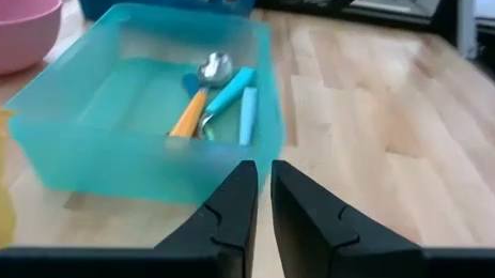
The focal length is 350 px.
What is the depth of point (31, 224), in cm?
23.0
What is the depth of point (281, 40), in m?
0.570
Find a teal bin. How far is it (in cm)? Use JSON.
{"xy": [98, 108], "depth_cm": 34.9}
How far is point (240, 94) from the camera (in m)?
0.391
